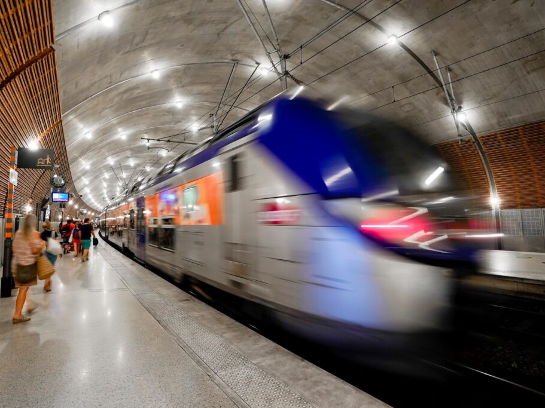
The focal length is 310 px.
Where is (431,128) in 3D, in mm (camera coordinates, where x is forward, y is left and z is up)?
(15223, -7651, 3623)

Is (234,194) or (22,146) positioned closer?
(234,194)

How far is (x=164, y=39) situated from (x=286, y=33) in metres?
4.51

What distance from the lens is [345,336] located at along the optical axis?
2983 millimetres

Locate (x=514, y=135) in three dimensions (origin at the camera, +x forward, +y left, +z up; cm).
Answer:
(1319, -1006, 283)

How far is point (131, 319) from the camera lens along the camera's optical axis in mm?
4366

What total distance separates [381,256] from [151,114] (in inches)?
754

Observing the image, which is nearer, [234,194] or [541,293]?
[234,194]

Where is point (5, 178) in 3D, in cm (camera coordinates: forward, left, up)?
(928, 796, 75)

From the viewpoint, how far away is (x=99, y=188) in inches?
1758

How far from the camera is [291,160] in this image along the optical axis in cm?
338

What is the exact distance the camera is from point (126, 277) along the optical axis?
7674 millimetres

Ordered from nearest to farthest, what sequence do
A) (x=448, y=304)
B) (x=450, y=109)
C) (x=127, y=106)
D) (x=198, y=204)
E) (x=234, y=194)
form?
(x=448, y=304)
(x=234, y=194)
(x=198, y=204)
(x=450, y=109)
(x=127, y=106)

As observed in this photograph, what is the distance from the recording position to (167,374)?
9.07 ft

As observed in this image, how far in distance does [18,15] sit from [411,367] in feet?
27.2

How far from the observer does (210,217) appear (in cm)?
516

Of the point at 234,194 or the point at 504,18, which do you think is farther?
the point at 504,18

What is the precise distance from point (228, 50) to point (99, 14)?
553 centimetres

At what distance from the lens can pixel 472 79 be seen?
1218 centimetres

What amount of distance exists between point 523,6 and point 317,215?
35.8ft

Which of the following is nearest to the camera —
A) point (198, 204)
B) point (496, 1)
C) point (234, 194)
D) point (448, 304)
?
point (448, 304)

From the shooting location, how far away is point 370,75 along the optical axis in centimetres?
1359

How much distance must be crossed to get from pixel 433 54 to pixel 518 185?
7.38 metres
